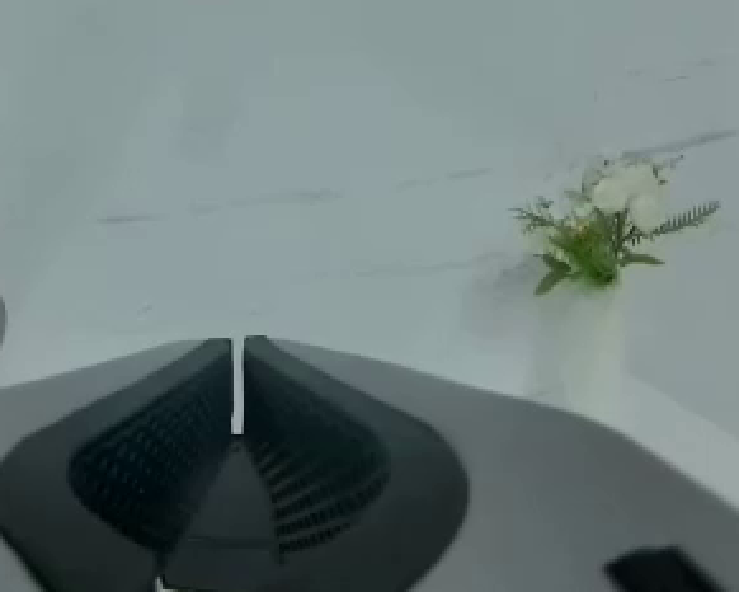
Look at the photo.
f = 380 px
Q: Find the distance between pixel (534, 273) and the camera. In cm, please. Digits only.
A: 51.9
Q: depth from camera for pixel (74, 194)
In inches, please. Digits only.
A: 16.0
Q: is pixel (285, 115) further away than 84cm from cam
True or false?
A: false
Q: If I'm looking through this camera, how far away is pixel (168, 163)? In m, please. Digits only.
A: 0.417
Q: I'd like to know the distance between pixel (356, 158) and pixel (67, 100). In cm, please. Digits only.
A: 41.7
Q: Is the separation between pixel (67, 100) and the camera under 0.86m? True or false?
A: true
